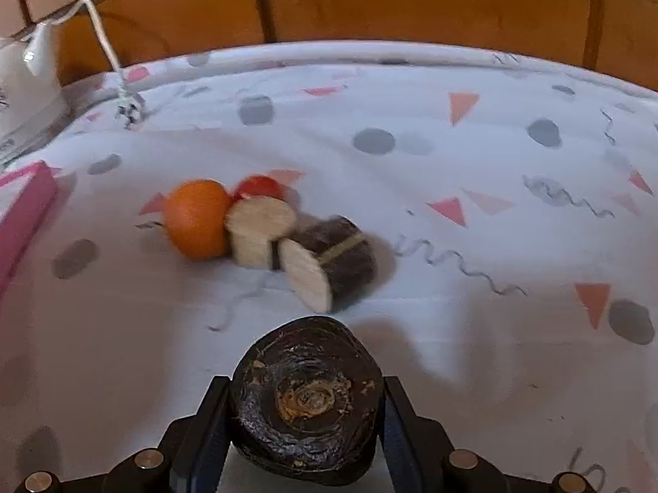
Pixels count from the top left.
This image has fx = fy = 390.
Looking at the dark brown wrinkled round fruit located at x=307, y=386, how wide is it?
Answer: 1.7 in
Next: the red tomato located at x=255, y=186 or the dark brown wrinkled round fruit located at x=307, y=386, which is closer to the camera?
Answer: the dark brown wrinkled round fruit
